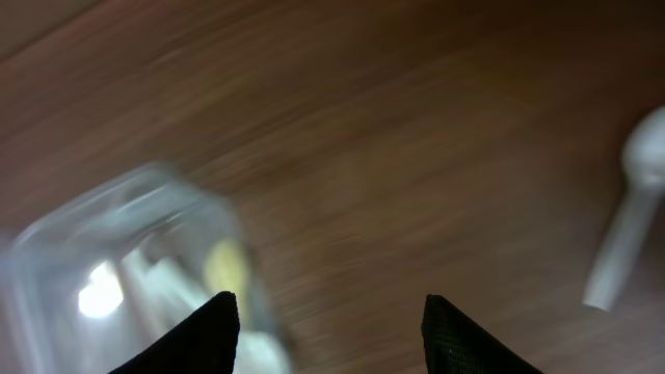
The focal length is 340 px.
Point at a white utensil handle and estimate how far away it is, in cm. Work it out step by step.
Pixel: (621, 244)
Edges: (595, 305), (647, 188)
Span in pixels = sqrt((647 - 595)**2 + (305 - 188)**2) = 128 px
Physical span ~ 10.4 cm
Depth = focal length * physical span / span in pixels = 340 * 10.4 / 128 = 27.6 cm
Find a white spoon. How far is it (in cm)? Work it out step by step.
Pixel: (645, 145)
Edges: (605, 310), (661, 108)
Span in pixels = sqrt((661 - 605)**2 + (310 - 108)**2) = 210 px
Physical span ~ 17.1 cm
Depth = focal length * physical span / span in pixels = 340 * 17.1 / 210 = 27.7 cm
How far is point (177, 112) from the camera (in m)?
0.34
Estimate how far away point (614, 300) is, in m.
0.26
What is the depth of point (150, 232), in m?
0.33
